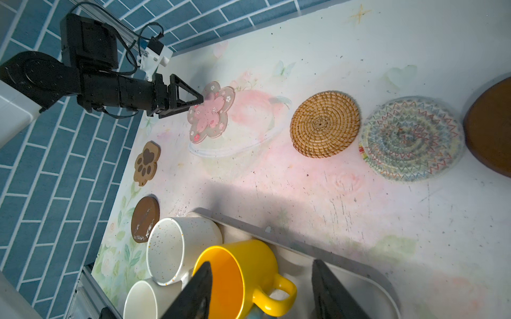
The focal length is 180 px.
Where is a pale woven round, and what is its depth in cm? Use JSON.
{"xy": [325, 122], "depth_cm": 29.2}
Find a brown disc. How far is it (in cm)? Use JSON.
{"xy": [144, 218], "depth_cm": 46.8}
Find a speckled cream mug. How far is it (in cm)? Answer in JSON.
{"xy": [189, 229], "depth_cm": 27.5}
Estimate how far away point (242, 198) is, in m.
0.342
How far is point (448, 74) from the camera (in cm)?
23.0
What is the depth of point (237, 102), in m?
0.409
